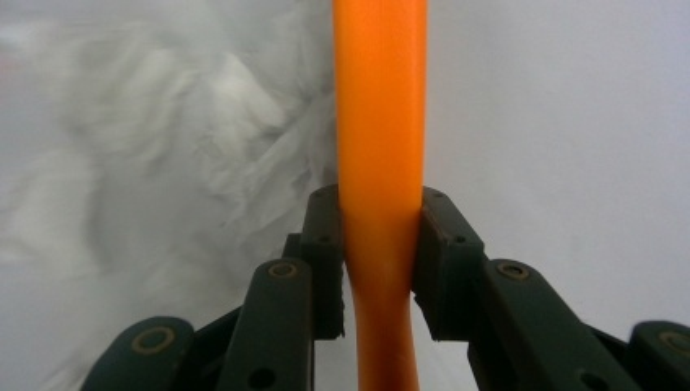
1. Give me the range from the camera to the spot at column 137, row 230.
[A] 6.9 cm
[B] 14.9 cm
B
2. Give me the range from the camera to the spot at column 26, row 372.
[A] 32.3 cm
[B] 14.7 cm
B
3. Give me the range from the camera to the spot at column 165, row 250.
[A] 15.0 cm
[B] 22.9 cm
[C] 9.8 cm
A
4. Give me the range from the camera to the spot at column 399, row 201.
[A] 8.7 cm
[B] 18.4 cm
A
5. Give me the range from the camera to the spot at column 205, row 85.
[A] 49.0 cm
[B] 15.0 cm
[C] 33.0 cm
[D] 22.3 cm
B
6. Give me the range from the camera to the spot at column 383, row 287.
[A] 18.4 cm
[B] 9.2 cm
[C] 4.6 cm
B
